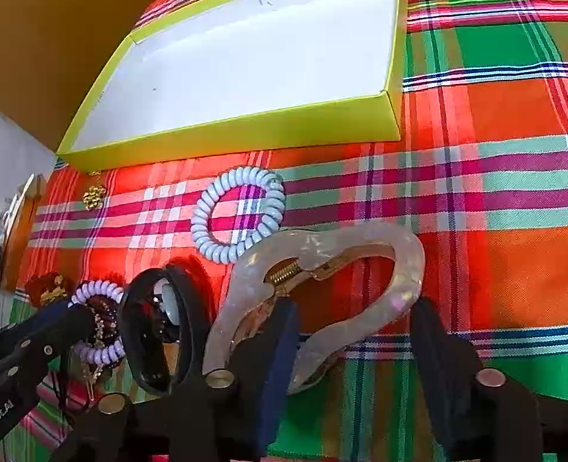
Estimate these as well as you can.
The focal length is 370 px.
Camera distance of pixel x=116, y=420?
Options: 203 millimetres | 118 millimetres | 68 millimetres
68 millimetres
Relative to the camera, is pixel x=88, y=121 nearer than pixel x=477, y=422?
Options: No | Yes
No
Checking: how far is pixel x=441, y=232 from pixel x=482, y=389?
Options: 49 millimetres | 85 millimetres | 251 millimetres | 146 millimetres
85 millimetres
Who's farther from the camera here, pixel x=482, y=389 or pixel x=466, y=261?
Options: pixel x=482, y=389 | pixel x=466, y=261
pixel x=466, y=261
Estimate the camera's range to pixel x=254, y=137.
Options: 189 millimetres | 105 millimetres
189 millimetres
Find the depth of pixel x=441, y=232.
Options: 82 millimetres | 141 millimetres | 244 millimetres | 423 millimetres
141 millimetres
